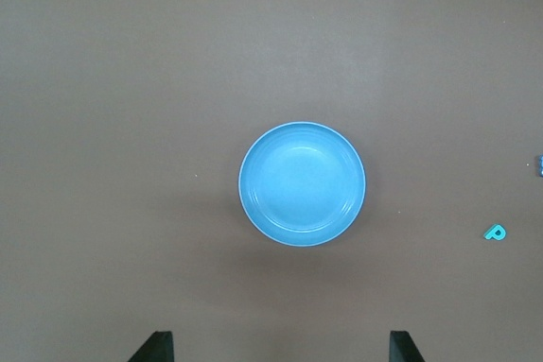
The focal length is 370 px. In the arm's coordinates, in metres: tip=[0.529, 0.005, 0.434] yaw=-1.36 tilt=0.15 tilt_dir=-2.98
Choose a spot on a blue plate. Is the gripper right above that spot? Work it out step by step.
Blue plate: pixel (301, 172)
Going straight down, the gripper lands at: (300, 176)
Gap right in the picture ~ 0.001 m
Gap up in the picture ~ 0.005 m
Picture right, in the arm's axes = (cos(yaw), sin(yaw)) = (cos(-1.36), sin(-1.36)) = (0.209, -0.978)
Picture up, in the arm's axes = (-sin(yaw), cos(yaw)) = (0.978, 0.209)
Move = gap right * picture right + gap up * picture up = 0.001 * (0.209, -0.978) + 0.005 * (0.978, 0.209) = (0.005, 0.000) m
New position = tip + move = (0.529, 0.005) + (0.005, 0.000) = (0.534, 0.005) m
Distance to move = sqrt(0.005**2 + 0.000**2) = 0.005 m
Lined up (within 0.02 m)? 0.005 < 0.02, so yes
